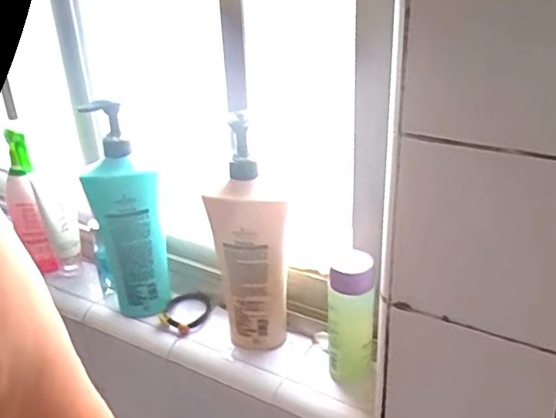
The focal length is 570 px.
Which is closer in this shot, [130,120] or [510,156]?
[510,156]

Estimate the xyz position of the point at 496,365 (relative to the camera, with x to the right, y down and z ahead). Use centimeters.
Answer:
(17.5, 12.6, 45.8)

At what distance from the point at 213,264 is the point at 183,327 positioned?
0.088 metres

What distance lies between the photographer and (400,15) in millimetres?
393

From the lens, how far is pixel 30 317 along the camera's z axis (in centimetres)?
28.6

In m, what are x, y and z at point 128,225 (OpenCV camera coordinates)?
(-0.179, 0.019, 0.687)

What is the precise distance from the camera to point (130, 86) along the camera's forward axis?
28.33 inches

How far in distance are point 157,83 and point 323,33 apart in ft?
0.695

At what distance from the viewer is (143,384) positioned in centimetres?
74.7

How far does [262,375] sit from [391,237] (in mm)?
269

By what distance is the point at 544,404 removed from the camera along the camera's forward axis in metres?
0.452

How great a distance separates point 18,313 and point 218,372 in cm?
41.4

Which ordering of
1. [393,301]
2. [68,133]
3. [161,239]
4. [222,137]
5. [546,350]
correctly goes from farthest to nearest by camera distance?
1. [68,133]
2. [161,239]
3. [222,137]
4. [393,301]
5. [546,350]

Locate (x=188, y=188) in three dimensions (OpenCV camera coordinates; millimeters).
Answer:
(-114, -26, 728)

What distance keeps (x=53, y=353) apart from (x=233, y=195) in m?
0.299

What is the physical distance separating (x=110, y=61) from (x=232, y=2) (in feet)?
0.754

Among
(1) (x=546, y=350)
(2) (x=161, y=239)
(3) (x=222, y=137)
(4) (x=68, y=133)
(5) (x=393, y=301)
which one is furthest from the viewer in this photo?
(4) (x=68, y=133)

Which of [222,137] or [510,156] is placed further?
[222,137]

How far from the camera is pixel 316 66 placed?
0.654 metres

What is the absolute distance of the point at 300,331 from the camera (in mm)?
703

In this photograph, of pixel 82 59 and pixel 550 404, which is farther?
pixel 82 59

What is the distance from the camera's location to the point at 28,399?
0.287 m

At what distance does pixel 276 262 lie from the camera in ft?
2.072
